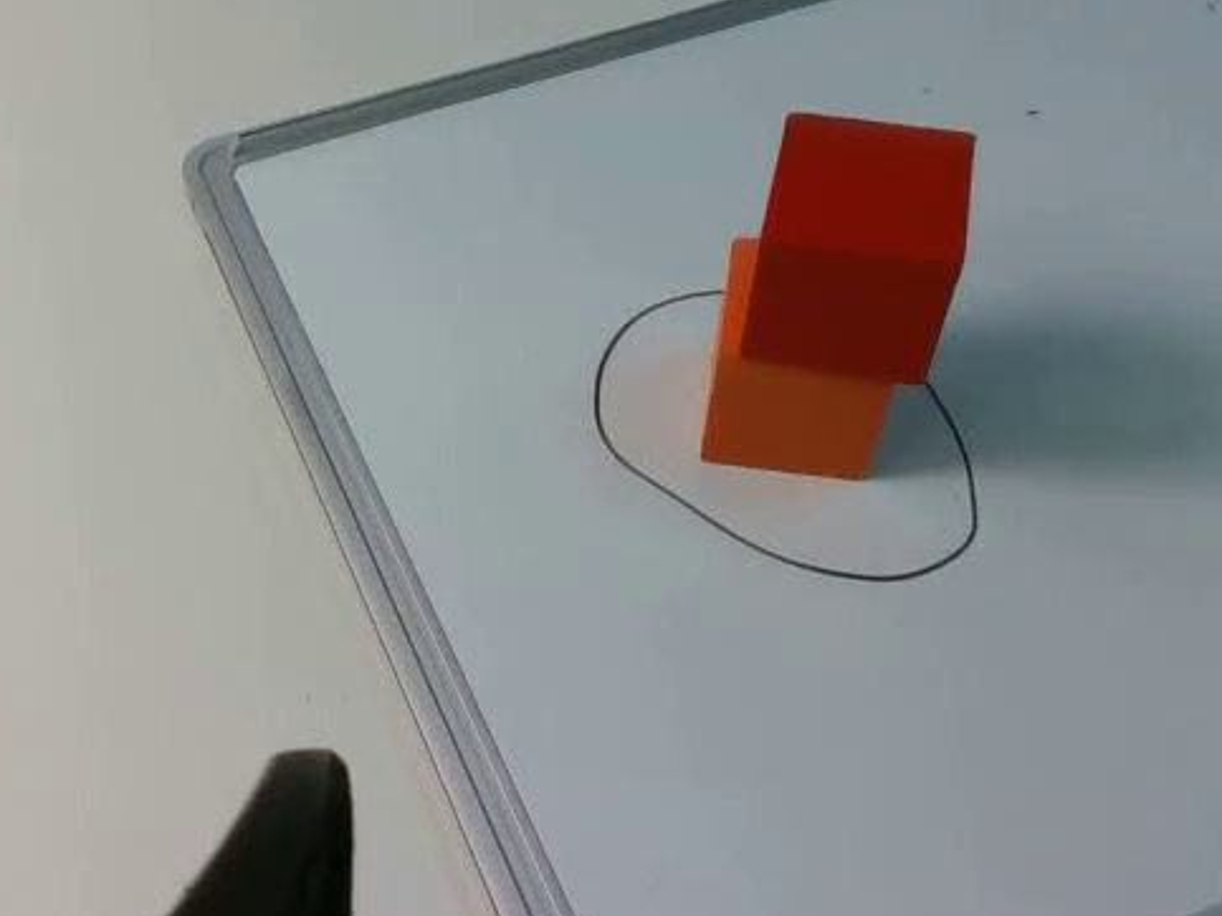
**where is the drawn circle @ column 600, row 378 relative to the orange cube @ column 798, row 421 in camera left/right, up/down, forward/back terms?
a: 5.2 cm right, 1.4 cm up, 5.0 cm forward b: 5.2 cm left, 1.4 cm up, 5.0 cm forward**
b

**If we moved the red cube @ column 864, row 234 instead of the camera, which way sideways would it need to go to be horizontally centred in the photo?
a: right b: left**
b

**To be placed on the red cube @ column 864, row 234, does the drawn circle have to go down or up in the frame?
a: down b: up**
b

